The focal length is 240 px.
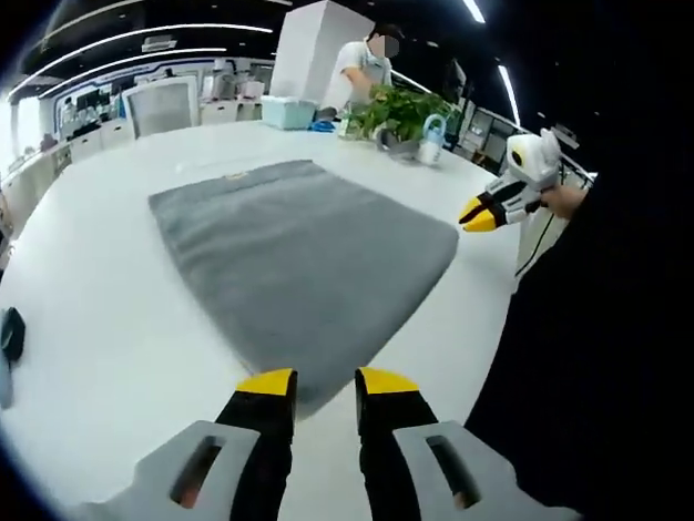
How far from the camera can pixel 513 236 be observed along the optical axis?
1.583ft

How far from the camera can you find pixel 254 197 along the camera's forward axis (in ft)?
1.032

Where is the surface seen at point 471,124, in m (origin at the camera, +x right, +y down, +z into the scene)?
(3.698, -3.945, 5.309)

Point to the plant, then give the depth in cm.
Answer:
(401, 111), 71.5 cm

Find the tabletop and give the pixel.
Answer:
(102, 326)

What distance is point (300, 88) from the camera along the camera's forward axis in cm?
260.6

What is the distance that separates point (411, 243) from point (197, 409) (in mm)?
300

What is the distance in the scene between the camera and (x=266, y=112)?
0.824m

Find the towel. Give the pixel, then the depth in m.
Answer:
[302,248], 0.247 m

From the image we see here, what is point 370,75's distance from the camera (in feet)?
4.166

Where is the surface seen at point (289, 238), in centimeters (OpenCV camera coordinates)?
(-6.3, -2.4, 25.5)

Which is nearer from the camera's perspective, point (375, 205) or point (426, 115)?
point (375, 205)

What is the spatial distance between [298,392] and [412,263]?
0.647ft

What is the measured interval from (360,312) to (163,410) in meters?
0.177

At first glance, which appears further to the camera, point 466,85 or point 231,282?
point 466,85

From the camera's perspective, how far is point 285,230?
0.876 feet

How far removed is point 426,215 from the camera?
1.319ft

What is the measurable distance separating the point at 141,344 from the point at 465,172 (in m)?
1.232

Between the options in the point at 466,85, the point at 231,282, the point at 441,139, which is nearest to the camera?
the point at 231,282

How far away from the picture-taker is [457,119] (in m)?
1.651
